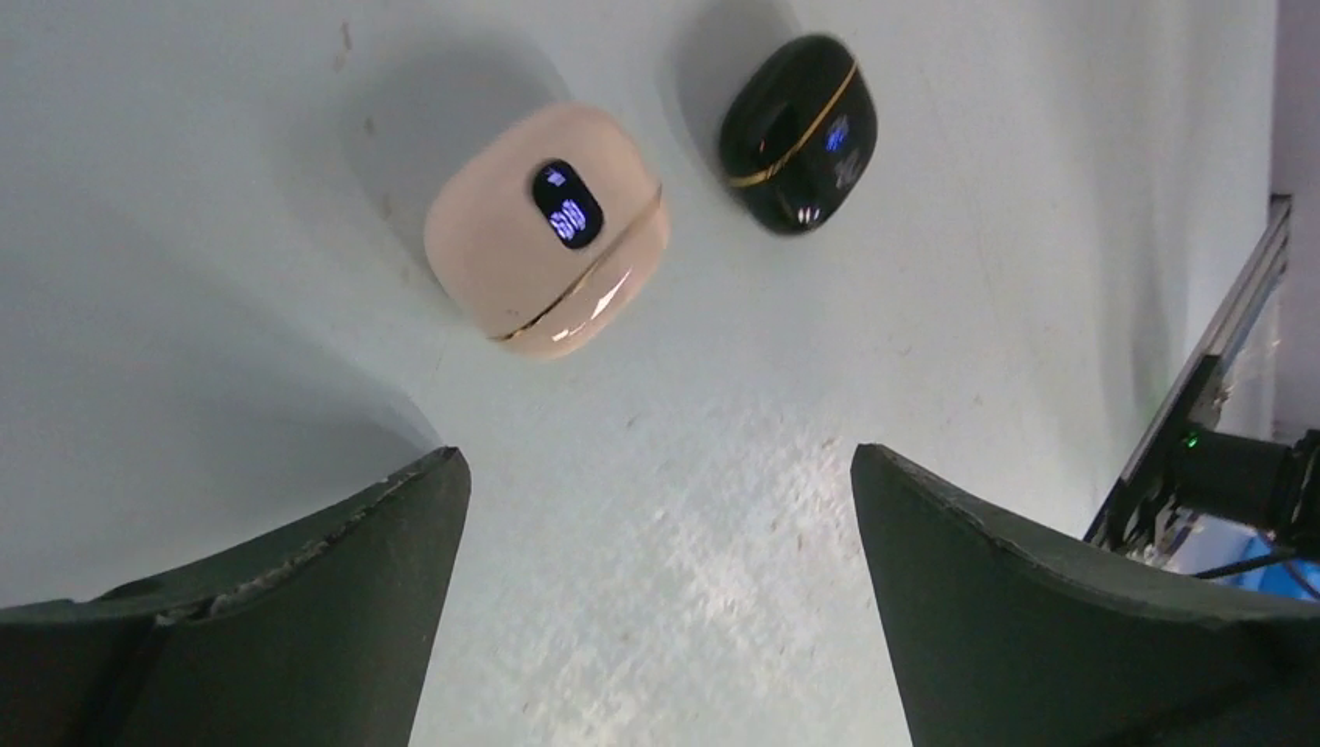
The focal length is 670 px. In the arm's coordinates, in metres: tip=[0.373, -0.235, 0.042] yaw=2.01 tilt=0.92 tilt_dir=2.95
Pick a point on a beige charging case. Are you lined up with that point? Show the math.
Beige charging case: at (548, 227)
Spot straight below the gripper: (578, 429)
Offset right in the picture ≈ -0.020 m
Offset up in the picture ≈ 0.051 m
Picture right, in the arm's axes = (cos(yaw), sin(yaw)) = (cos(2.01), sin(2.01)) = (-0.425, 0.905)
Picture up, in the arm's axes = (-sin(yaw), cos(yaw)) = (-0.905, -0.425)
Move = offset right × picture right + offset up × picture up = -0.020 × (-0.425, 0.905) + 0.051 × (-0.905, -0.425) = (-0.038, -0.040) m
Goal = tip + move = (0.373, -0.235) + (-0.038, -0.040) = (0.335, -0.275) m
Distance to move = √((-0.038)² + (-0.040)²) = 0.055 m
Lined up (within 0.02 m)? 0.055 ≥ 0.02, so no
